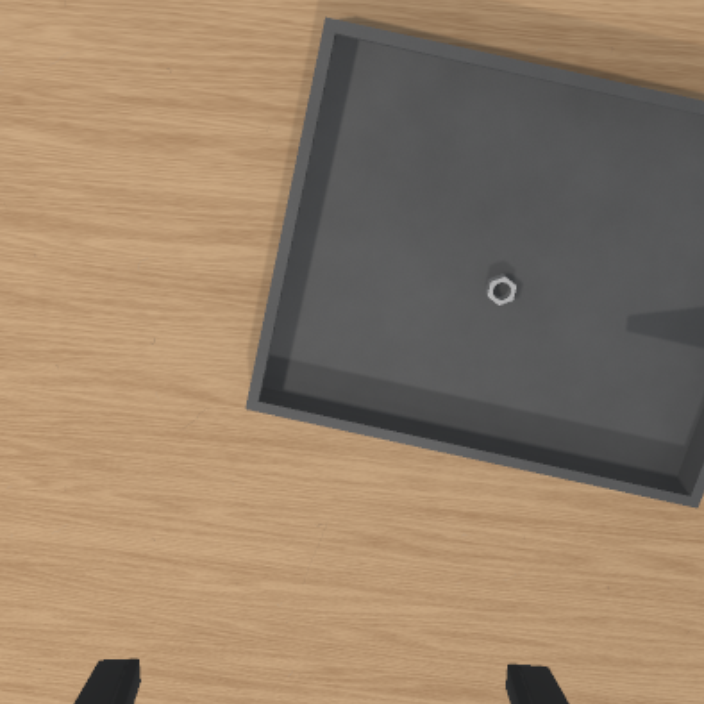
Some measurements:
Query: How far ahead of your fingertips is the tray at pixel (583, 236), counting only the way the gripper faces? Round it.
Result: About 26 centimeters
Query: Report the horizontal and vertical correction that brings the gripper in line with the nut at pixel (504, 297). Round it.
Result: 9 centimeters to the right, 1 centimeter up
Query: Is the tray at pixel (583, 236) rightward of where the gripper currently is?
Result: Yes
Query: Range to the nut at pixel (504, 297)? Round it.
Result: About 41 centimeters
